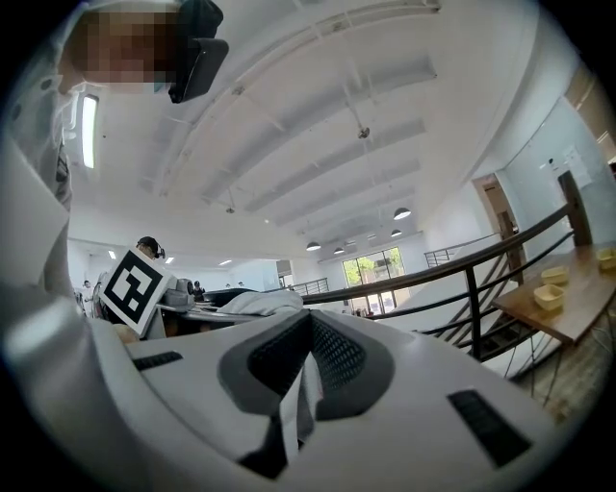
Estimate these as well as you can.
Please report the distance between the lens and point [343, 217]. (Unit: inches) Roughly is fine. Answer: about 238 in
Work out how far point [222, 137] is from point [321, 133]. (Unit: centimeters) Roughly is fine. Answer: about 189 cm
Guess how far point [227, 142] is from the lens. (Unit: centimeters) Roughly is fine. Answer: about 218 cm
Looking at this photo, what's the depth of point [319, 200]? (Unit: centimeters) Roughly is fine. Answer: about 506 cm
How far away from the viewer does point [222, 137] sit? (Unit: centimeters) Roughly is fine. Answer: about 204 cm
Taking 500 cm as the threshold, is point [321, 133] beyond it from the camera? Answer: nope
